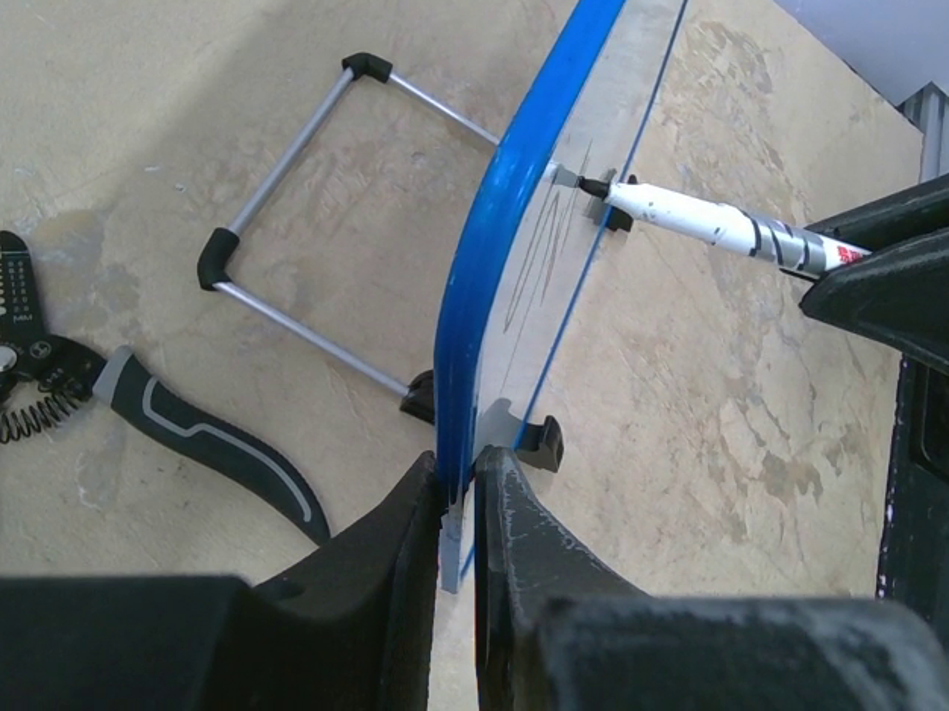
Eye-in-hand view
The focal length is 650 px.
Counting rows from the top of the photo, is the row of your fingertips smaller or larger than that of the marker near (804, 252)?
Larger.

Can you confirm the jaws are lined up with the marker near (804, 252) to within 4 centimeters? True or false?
False.

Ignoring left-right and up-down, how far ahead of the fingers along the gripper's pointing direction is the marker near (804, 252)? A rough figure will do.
4 centimeters.

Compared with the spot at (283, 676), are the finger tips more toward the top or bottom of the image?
Top.

